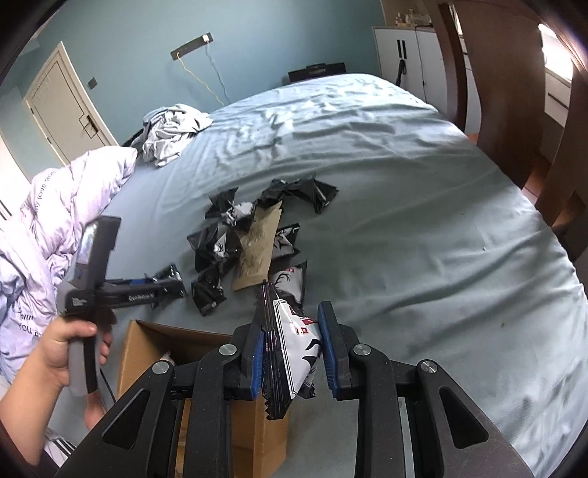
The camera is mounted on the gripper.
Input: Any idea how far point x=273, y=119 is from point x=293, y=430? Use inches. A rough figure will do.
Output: 26 inches
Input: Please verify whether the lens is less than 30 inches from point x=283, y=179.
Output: yes
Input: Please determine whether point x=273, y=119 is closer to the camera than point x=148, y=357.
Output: no
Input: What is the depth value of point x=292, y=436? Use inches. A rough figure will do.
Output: 7 inches
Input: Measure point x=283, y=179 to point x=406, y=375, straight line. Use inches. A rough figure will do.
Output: 14 inches
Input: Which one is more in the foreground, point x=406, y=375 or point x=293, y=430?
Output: point x=406, y=375
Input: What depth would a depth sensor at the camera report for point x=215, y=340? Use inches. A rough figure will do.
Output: 8 inches
